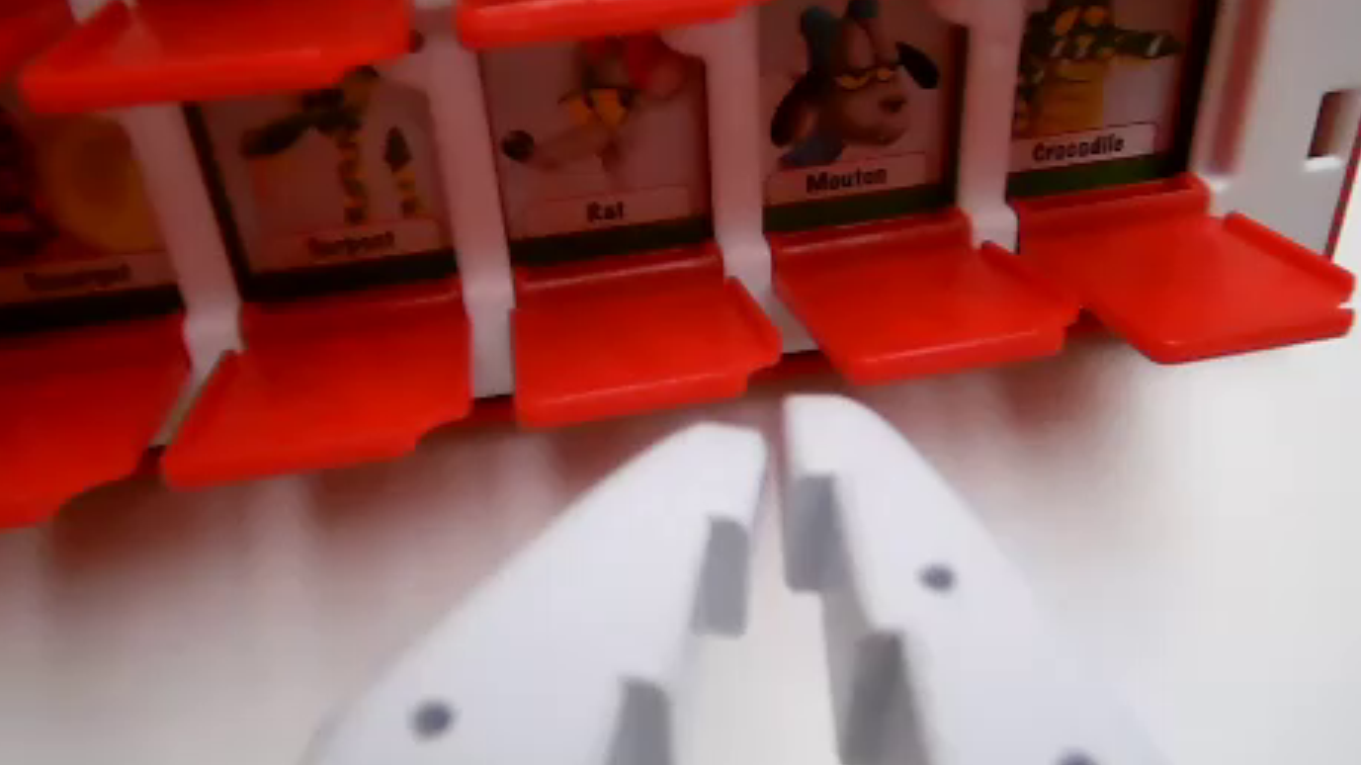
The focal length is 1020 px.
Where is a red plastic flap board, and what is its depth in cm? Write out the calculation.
Position in the image: (647, 333)
Edges: (514, 351), (764, 317)
Size in pixels = √((764 − 514)² + (351 − 317)²) = 252 px
Real size ≈ 2.8 cm
Distance = focal length × real size / size in pixels = 1020 × 2.8 / 252 = 11.3 cm
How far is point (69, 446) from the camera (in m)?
0.10
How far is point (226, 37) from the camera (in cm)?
8.2
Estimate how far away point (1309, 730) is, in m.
0.12
